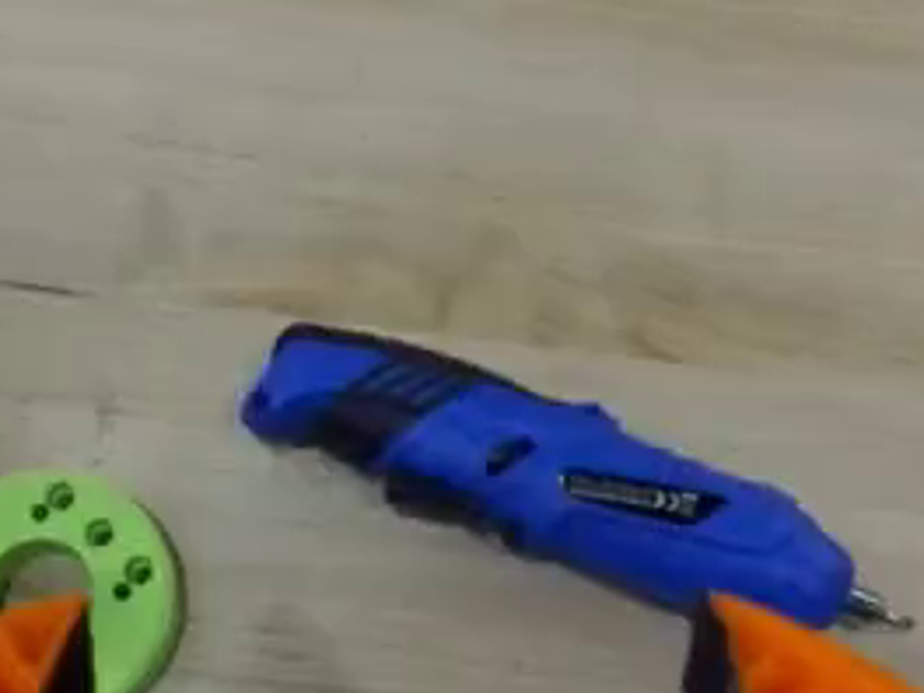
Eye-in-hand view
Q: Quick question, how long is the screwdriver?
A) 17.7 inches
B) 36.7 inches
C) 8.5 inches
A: C
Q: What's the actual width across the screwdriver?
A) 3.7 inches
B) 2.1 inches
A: B
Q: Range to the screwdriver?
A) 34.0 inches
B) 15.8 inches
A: B
